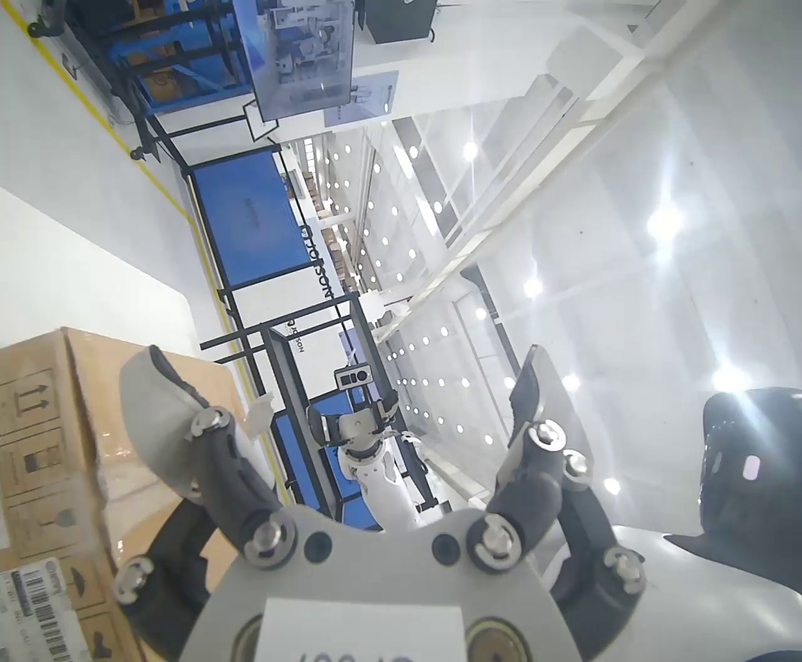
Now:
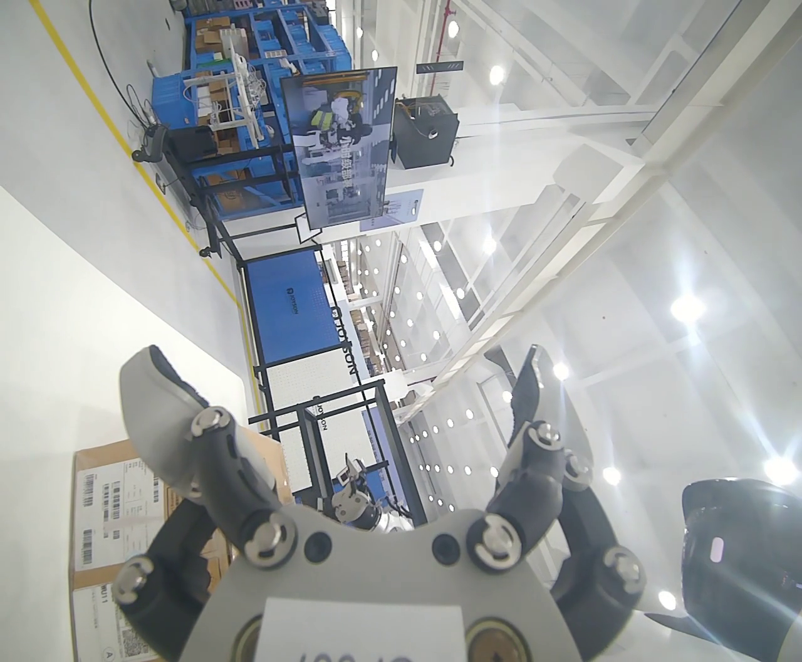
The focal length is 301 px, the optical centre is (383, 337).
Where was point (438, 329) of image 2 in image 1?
[415, 247]
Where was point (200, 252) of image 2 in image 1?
[131, 154]
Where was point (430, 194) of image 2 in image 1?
[406, 77]
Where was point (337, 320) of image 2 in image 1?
[307, 240]
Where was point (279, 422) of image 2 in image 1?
[252, 344]
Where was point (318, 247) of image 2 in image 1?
[276, 147]
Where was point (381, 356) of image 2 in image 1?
[356, 277]
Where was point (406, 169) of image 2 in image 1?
[378, 44]
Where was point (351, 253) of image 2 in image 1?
[318, 162]
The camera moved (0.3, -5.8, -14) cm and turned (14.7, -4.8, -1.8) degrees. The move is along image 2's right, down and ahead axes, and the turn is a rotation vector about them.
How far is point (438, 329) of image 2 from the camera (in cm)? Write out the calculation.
Match in image 1: (415, 247)
Lens distortion: small
Without the rotation = (415, 247) rotated by (-14.7, 4.8, 1.8) degrees = (441, 328)
Disparity in x = 441 - 438 = 3 px, too small to triangulate
Depth by eye ≈ 668.6 cm
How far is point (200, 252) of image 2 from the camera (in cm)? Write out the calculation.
Match in image 1: (131, 154)
Lens distortion: too large to triangulate
Depth by eye ≈ 262.8 cm
